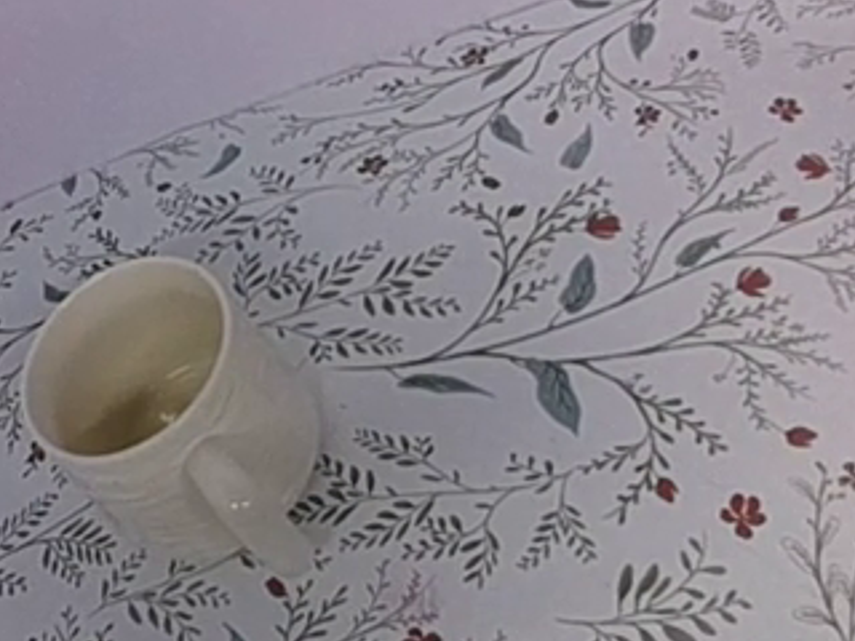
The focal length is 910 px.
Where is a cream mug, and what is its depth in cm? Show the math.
Pixel: (156, 391)
Opposite edges: (68, 300), (311, 552)
Apparent size = √((311 − 68)² + (552 − 300)²) = 350 px
True size ≈ 13.8 cm
Depth = focal length × true size ÷ apparent size = 910 × 13.8 ÷ 350 = 35.9 cm
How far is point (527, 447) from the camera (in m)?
0.349
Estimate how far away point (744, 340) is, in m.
0.344
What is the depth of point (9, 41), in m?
0.468
